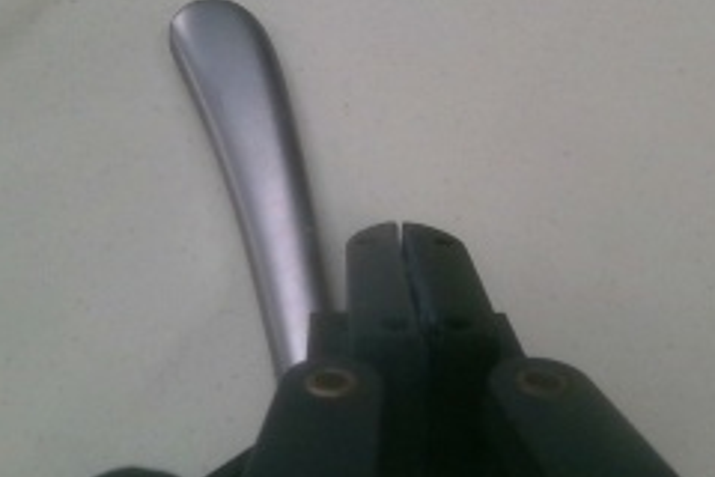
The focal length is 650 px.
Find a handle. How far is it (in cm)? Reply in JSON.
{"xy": [248, 135], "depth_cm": 11.7}
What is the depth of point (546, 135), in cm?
12.5
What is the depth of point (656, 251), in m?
0.118
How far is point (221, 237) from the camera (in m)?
0.113
